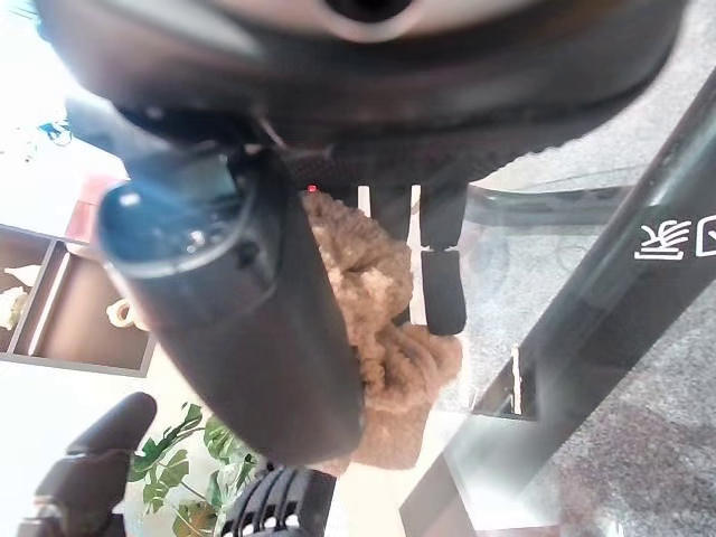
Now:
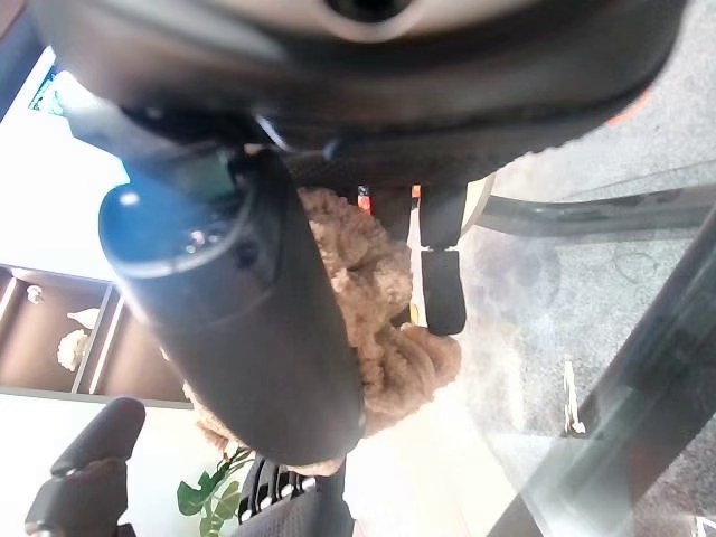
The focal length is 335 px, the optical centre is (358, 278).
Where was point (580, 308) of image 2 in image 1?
[522, 295]
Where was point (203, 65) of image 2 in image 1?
on the gripper
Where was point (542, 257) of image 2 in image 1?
[493, 245]
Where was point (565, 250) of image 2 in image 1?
[515, 239]
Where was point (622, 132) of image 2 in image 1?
hidden
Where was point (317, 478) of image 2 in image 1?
hidden
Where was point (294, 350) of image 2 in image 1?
on the gripper
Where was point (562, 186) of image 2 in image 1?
[519, 178]
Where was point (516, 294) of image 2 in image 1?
[467, 279]
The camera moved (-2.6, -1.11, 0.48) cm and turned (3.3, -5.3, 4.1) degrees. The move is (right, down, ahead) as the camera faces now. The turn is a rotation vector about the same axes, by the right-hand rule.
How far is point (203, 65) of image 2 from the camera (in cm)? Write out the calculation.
Same point in image 1: it moves with the camera, so can't triangulate
Depth ~ 4.3 cm
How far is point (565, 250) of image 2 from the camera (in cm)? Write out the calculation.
Same point in image 1: (515, 239)
Lens distortion: small
With the camera's turn undone = (515, 239) rotated by (-3.3, 5.3, -4.1) degrees = (551, 244)
Parallax in x = 551 - 565 = -14 px
Pixels from centre = 551 - 358 = 193 px
Depth = (focal length * move right - pixels from centre * move ahead) / parallax = (335 * (-2.6) - 193 * 0.48) / (-14) = (-871 - 92.64) / (-14) = -963.64 / (-14) = 68.8 cm
